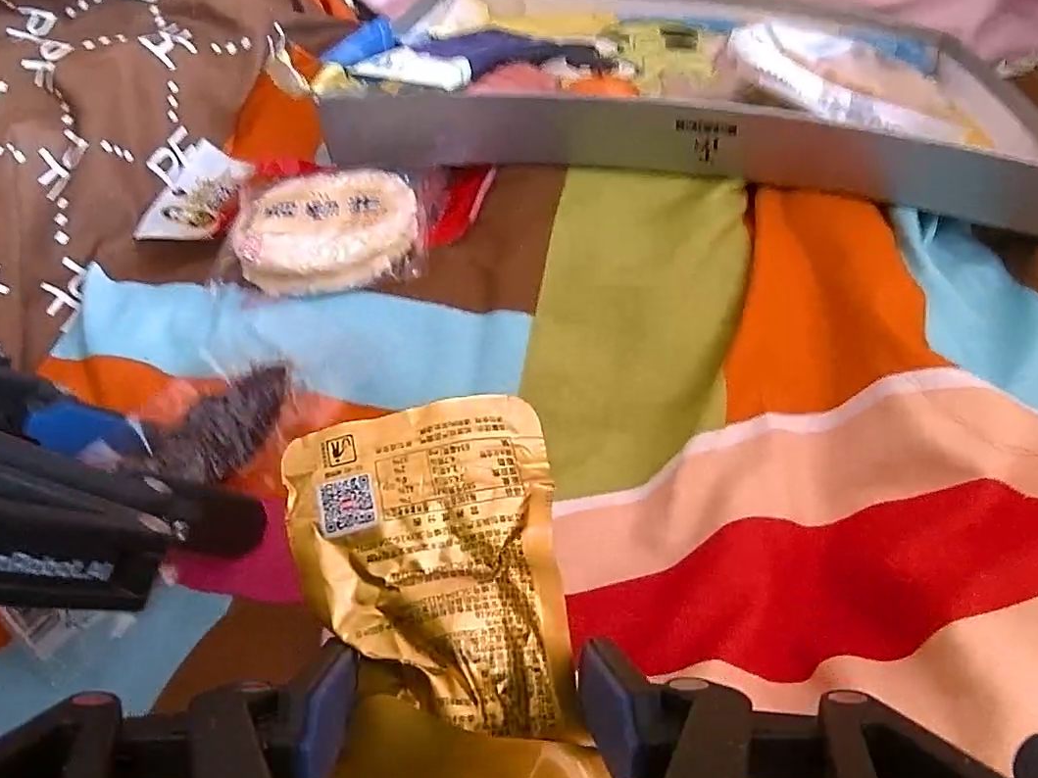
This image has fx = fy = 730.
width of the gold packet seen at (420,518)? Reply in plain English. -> 0.05 m wide.
